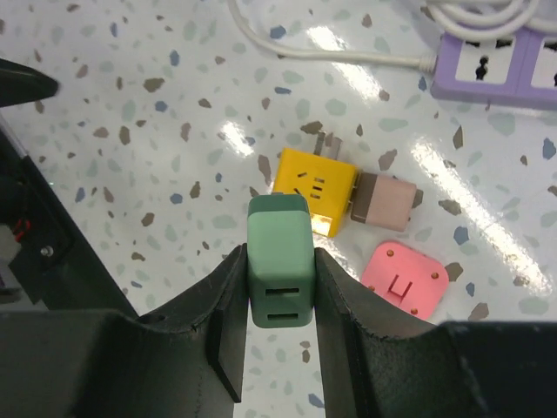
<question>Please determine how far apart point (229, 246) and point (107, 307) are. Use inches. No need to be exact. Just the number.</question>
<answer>7</answer>
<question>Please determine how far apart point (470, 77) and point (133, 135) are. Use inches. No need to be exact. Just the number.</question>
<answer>13</answer>
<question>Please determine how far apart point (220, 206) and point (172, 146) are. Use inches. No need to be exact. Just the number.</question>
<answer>3</answer>
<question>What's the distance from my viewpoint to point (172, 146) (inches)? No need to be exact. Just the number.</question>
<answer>14</answer>
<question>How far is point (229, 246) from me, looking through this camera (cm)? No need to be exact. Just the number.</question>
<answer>36</answer>
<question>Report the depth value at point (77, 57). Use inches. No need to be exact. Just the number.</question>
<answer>15</answer>
